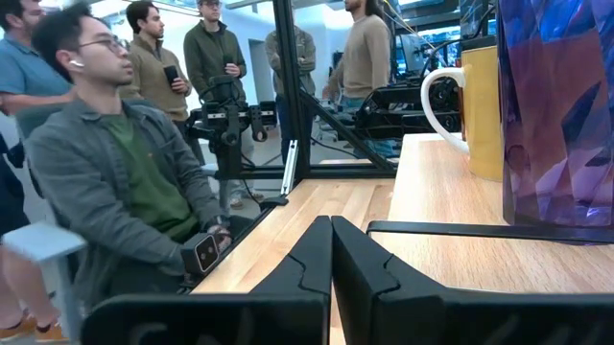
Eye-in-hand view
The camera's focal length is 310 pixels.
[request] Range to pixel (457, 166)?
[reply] 34.5 centimeters, roughly.
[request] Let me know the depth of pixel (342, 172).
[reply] About 81.7 centimeters.
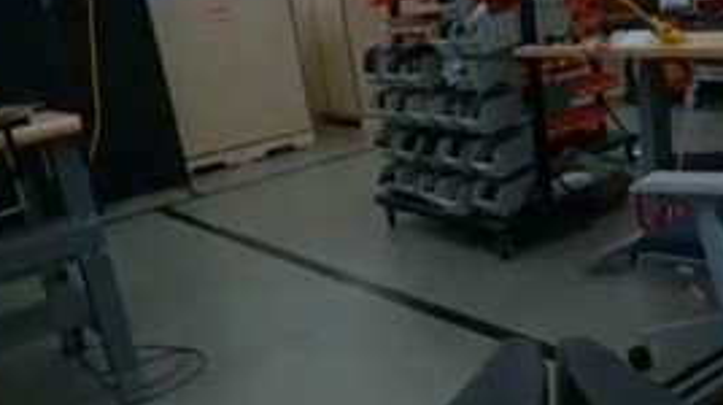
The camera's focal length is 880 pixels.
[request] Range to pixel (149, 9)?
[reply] 478.9 centimeters, roughly.
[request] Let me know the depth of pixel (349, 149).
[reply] About 516.7 centimeters.
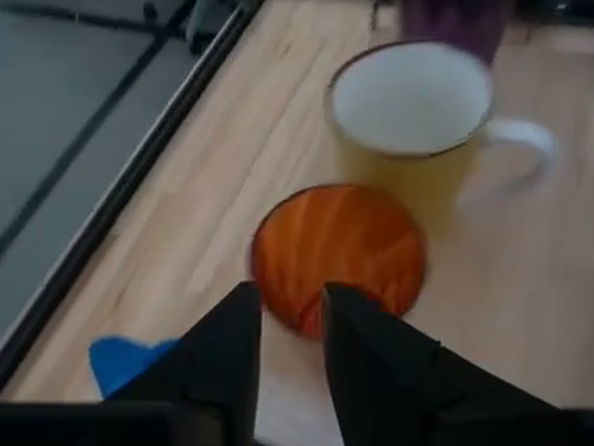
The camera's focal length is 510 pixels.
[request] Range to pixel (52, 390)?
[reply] 48.8 centimeters, roughly.
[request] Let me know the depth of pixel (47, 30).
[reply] About 218.2 centimeters.
